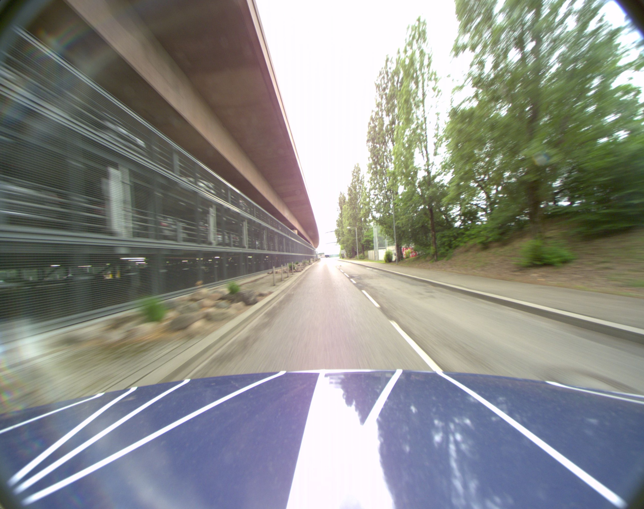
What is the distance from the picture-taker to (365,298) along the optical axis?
8.58m

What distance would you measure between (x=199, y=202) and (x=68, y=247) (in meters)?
6.47

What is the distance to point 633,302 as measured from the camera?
5.91 m

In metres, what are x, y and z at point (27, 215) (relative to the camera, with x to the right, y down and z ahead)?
(-5.70, -0.75, 4.43)

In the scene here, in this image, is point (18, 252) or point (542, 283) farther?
point (542, 283)

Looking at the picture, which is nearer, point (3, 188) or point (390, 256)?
point (3, 188)

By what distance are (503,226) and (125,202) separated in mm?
20837

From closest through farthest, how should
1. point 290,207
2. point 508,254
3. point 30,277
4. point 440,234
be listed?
point 30,277 < point 508,254 < point 440,234 < point 290,207

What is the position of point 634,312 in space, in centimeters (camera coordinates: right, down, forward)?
(710, 131, 508)

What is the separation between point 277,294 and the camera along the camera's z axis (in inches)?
351

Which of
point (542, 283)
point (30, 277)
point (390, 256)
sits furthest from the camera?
point (390, 256)

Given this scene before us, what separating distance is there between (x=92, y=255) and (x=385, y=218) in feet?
101

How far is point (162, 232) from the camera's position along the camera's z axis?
8108mm

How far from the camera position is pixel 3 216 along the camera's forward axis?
4.00 meters

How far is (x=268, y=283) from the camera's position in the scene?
43.1ft

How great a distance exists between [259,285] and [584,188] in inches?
639

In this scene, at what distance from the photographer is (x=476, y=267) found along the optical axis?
1498 cm

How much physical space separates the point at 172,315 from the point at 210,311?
105 centimetres

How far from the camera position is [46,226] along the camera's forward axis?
15.0ft

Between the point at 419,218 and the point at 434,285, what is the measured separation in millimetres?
15790

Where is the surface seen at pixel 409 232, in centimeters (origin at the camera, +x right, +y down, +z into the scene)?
(1062, -274, 2745)

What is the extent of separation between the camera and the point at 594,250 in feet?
31.8
